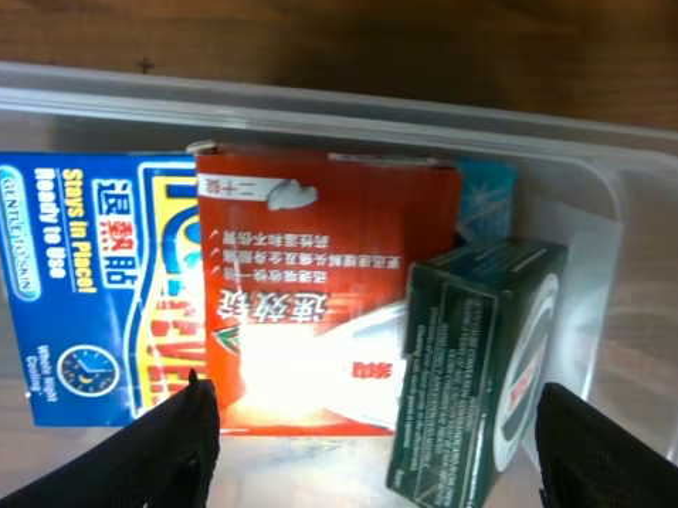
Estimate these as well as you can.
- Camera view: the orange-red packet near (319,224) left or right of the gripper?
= left
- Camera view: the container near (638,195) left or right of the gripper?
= right
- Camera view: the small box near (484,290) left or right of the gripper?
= right
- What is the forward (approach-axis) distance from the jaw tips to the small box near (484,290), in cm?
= 2.8
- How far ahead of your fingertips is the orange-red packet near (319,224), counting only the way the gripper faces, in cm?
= 5.0
